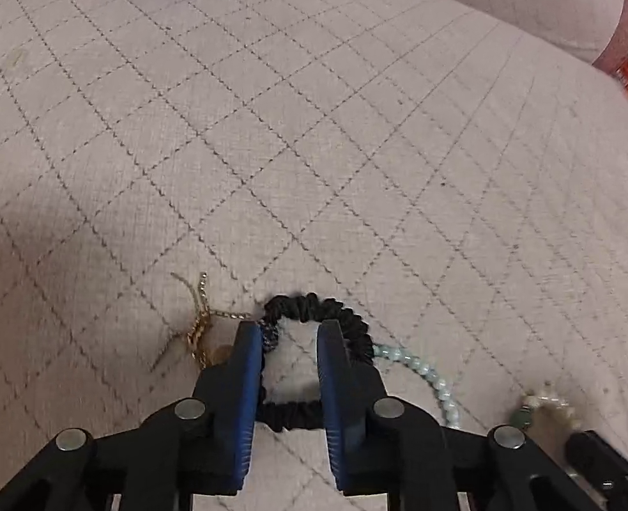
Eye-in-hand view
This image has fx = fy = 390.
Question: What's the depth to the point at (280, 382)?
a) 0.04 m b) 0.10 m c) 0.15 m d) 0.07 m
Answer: c)

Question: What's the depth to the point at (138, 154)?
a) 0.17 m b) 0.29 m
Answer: a)

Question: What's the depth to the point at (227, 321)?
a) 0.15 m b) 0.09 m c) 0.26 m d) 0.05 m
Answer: a)

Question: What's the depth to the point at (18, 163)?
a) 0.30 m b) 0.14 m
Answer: b)

